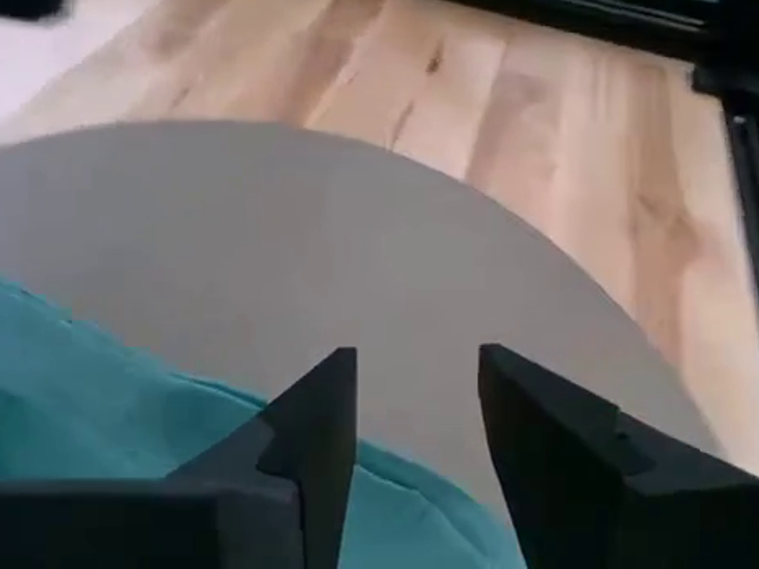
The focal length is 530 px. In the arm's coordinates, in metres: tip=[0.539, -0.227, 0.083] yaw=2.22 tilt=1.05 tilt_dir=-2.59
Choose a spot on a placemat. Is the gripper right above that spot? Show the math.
Placemat: at (326, 241)
Where the gripper would land: (360, 492)
Offset right in the picture ≈ -0.015 m
Offset up in the picture ≈ 0.106 m
Picture right, in the arm's axes = (cos(yaw), sin(yaw)) = (cos(2.22), sin(2.22)) = (-0.605, 0.797)
Picture up, in the arm's axes = (-sin(yaw), cos(yaw)) = (-0.797, -0.605)
Move = offset right × picture right + offset up × picture up = -0.015 × (-0.605, 0.797) + 0.106 × (-0.797, -0.605) = (-0.075, -0.076) m
New position = tip + move = (0.539, -0.227) + (-0.075, -0.076) = (0.464, -0.303) m
Length of the move = √((-0.075)² + (-0.076)²) = 0.107 m
Lined up (within 0.02 m)? 0.107 ≥ 0.02, so no
